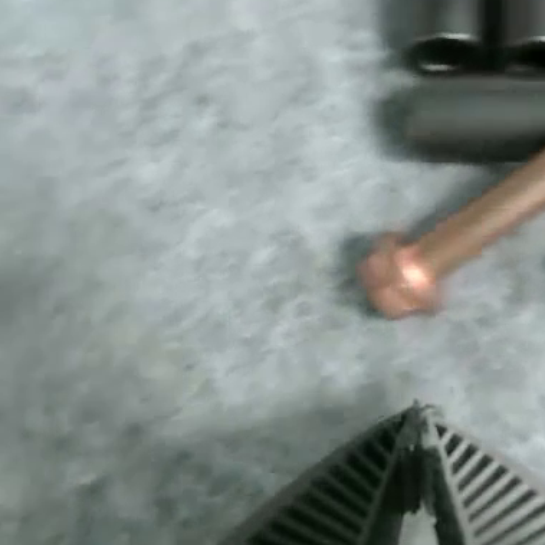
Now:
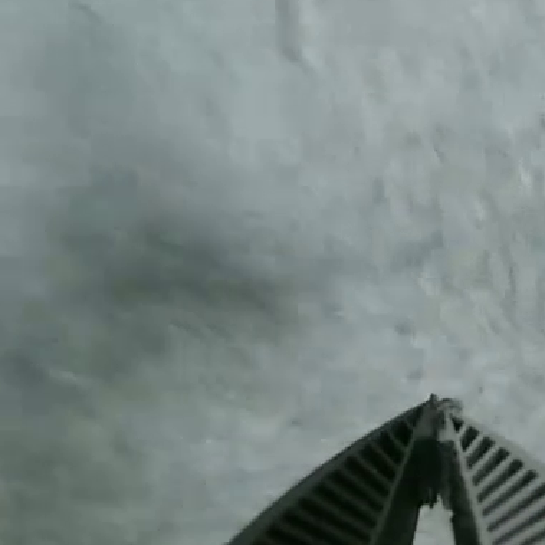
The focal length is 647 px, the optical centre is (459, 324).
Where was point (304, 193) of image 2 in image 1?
out of view
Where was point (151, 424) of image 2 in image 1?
out of view
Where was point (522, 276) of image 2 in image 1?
[117, 72]
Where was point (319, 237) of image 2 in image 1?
out of view
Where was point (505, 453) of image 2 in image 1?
on the gripper
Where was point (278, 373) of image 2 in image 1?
out of view
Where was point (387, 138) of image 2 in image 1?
out of view
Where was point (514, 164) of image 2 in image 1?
out of view
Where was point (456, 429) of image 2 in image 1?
on the gripper
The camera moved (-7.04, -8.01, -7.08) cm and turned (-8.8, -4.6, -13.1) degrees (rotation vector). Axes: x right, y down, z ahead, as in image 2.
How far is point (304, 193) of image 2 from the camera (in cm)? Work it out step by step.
Same point in image 1: out of view, so can't triangulate
Depth ≈ 22.7 cm
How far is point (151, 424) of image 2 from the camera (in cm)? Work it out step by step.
Same point in image 1: out of view, so can't triangulate
Depth ≈ 23.5 cm
